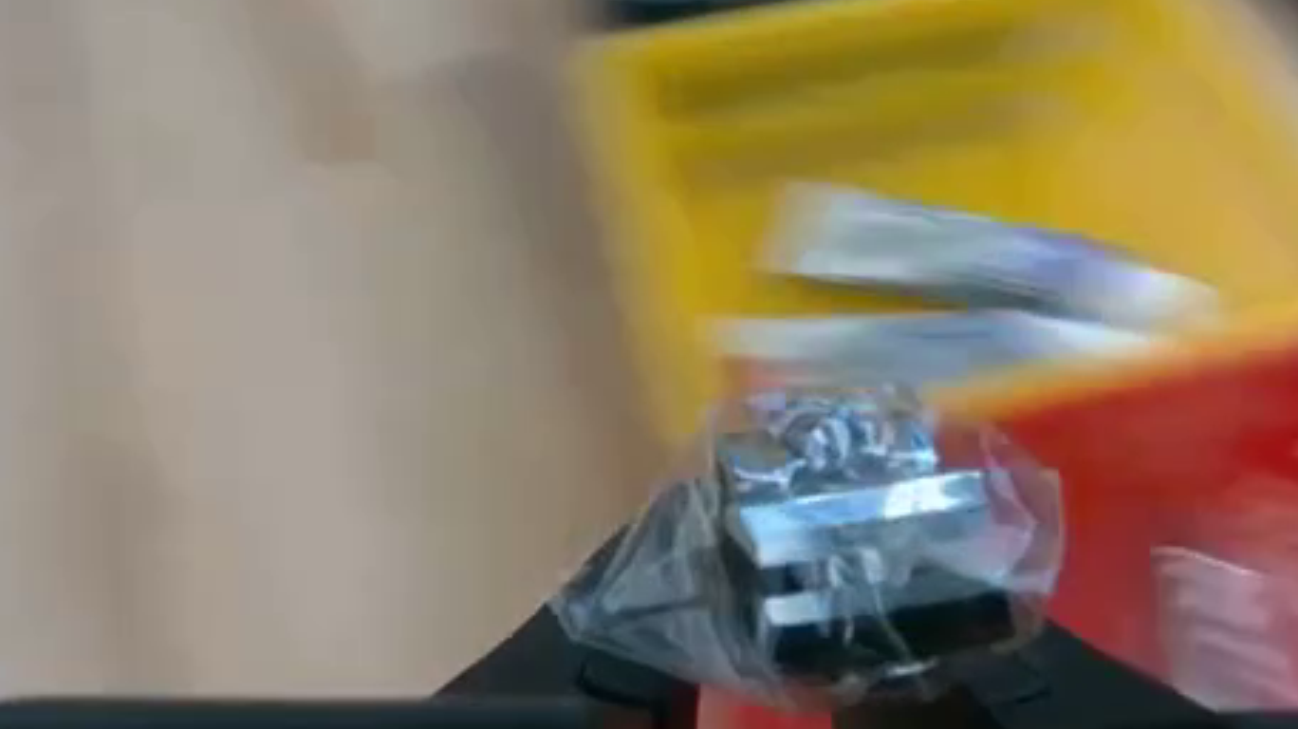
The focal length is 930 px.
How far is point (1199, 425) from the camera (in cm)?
19.0
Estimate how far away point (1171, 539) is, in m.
0.21
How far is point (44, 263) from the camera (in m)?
0.26
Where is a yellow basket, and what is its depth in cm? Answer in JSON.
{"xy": [1040, 95], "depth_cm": 26.4}
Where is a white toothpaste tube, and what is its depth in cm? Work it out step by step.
Location: (855, 237)
Opposite edges: (782, 226), (1214, 298)
Size in the image = √((1214 − 782)² + (298 − 226)²) = 438 px
Real size ≈ 11.2 cm
Depth = focal length × real size ÷ size in the image = 930 × 11.2 ÷ 438 = 23.8 cm
